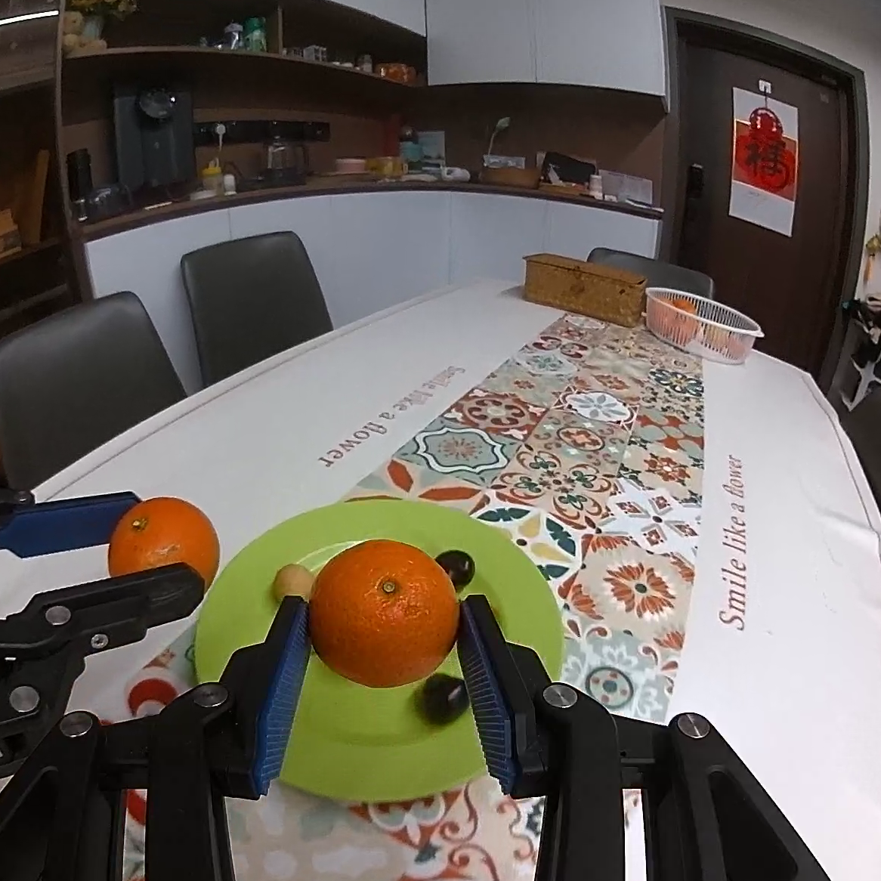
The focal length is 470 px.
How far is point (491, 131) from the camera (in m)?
1.715
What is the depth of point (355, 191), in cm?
131.5
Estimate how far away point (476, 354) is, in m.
0.663
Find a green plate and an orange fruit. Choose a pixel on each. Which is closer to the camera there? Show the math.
Green plate: pixel (358, 743), depth ≈ 21.5 cm
Orange fruit: pixel (383, 604), depth ≈ 10.5 cm
Compare the depths: 10.5 < 21.5
Closer to the camera: orange fruit
